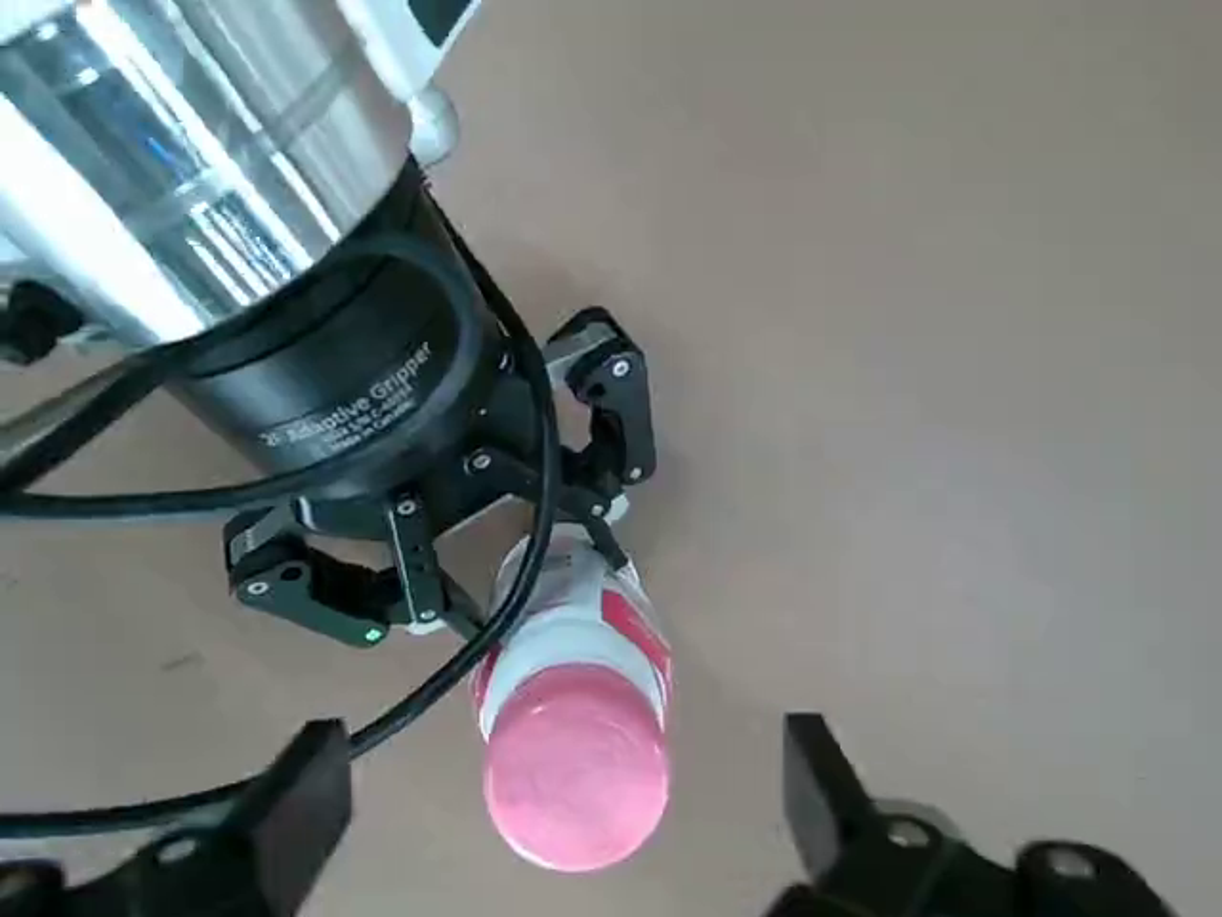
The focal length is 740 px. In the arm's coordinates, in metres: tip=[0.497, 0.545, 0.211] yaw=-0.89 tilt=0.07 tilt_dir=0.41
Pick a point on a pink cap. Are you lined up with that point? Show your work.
Pink cap: pixel (577, 774)
Where the gripper would land: (573, 720)
Error right in the image ≈ 0.001 m
Error up in the image ≈ -0.011 m
Image right, in the arm's axes = (cos(yaw), sin(yaw)) = (cos(-0.89), sin(-0.89)) = (0.629, -0.777)
Image up, in the arm's axes = (-sin(yaw), cos(yaw)) = (0.777, 0.629)
Move = error right × image right + error up × image up = 0.001 × (0.629, -0.777) + (-0.011) × (0.777, 0.629) = (-0.008, -0.008) m
New position = tip + move = (0.497, 0.545) + (-0.008, -0.008) = (0.489, 0.537) m
Distance to move = √((-0.008)² + (-0.008)²) = 0.011 m
Lined up (within 0.02 m)? 0.011 < 0.02, so yes
